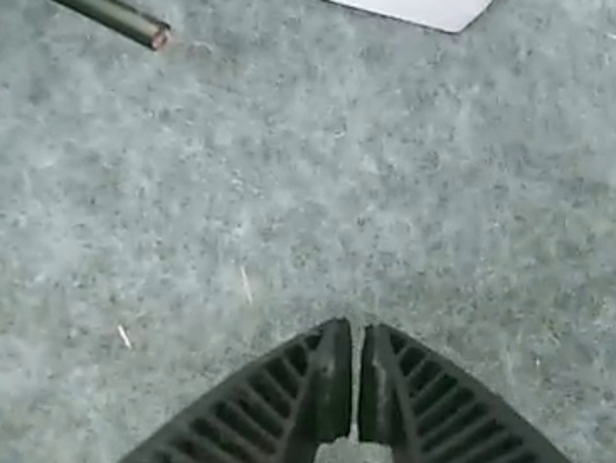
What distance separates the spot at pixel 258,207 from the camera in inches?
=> 6 inches
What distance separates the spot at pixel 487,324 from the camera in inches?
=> 6 inches
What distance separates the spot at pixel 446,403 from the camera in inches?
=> 4 inches
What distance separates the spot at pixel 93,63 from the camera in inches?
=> 6 inches
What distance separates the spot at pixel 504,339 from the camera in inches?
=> 6 inches
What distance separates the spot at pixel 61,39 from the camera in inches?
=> 6 inches
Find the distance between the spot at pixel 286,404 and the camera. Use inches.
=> 4 inches
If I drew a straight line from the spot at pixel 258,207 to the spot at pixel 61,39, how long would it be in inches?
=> 2 inches
